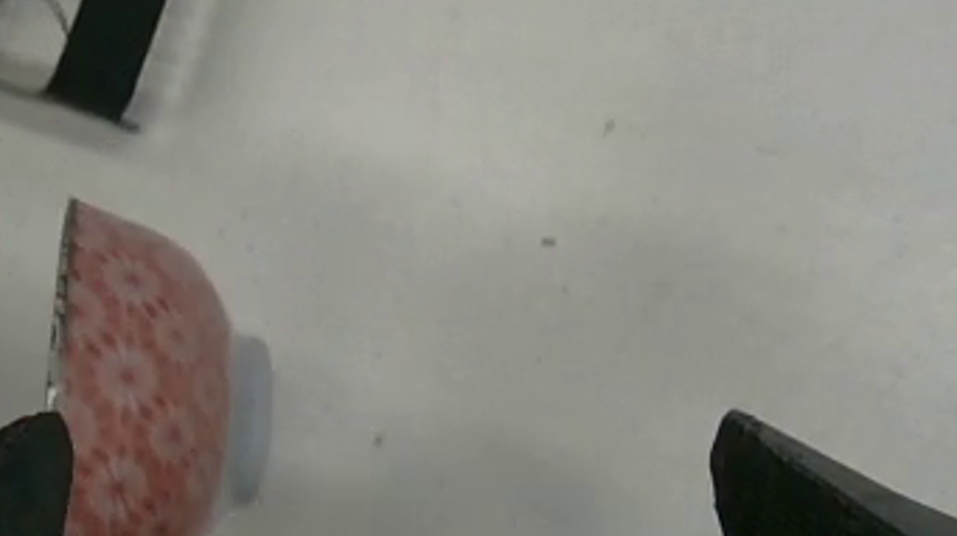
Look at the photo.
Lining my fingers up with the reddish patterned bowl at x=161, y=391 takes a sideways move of 5.4 centimeters left.
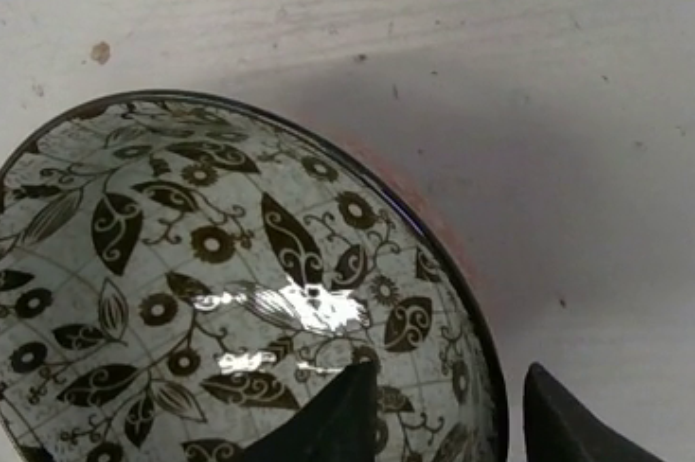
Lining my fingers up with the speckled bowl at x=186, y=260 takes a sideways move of 6.4 centimeters left.
